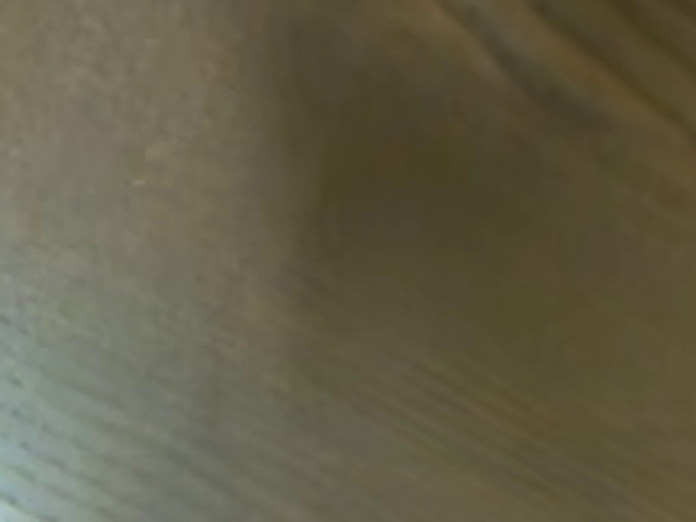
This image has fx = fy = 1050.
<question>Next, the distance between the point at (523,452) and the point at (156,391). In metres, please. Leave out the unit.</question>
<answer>0.104</answer>
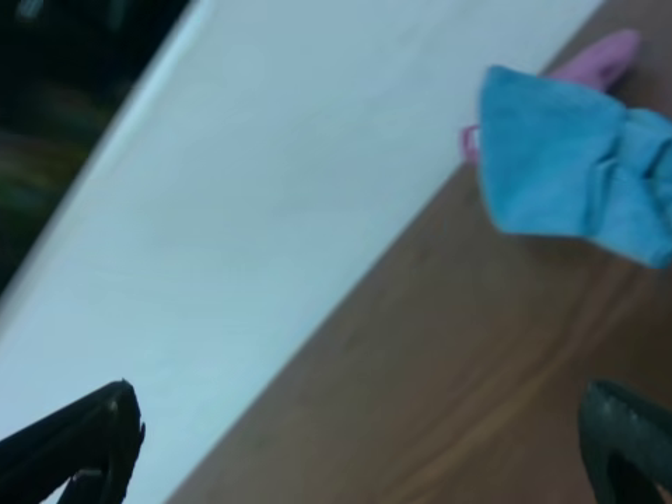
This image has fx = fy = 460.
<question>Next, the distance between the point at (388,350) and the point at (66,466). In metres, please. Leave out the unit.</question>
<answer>0.434</answer>
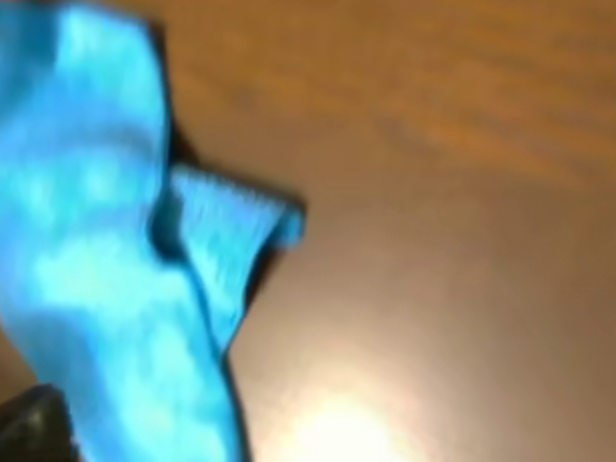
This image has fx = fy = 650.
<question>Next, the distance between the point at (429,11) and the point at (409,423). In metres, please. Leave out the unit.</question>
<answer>0.188</answer>
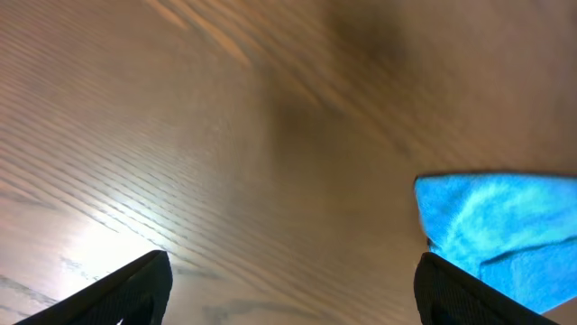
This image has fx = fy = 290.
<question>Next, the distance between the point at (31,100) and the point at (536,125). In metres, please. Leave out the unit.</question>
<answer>0.499</answer>
